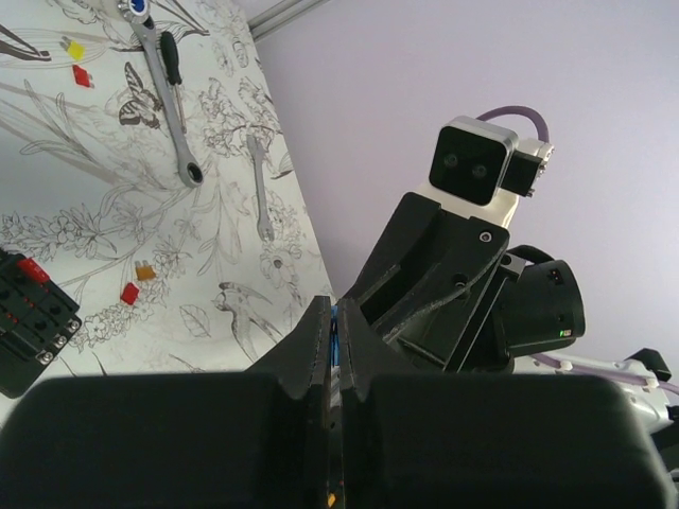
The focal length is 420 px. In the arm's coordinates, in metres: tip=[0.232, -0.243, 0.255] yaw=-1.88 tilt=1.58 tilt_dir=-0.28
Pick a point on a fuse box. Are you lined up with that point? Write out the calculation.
Fuse box: pixel (32, 319)
Where the gripper would land if it went straight down: left of the picture
Gap right in the picture: about 0.001 m
Gap up in the picture: about 0.064 m
Picture right, in the arm's axes = (cos(yaw), sin(yaw)) = (cos(-1.88), sin(-1.88)) = (-0.304, -0.953)
Picture up, in the arm's axes = (-sin(yaw), cos(yaw)) = (0.953, -0.304)
Move = gap right * picture right + gap up * picture up = 0.001 * (-0.304, -0.953) + 0.064 * (0.953, -0.304) = (0.061, -0.020) m
Target = tip + move = (0.232, -0.243) + (0.061, -0.020) = (0.293, -0.263) m
Length of the move = sqrt(0.061^2 + (-0.020)^2) = 0.064 m
Lined up (within 0.02 m)? 0.064 >= 0.02, so no
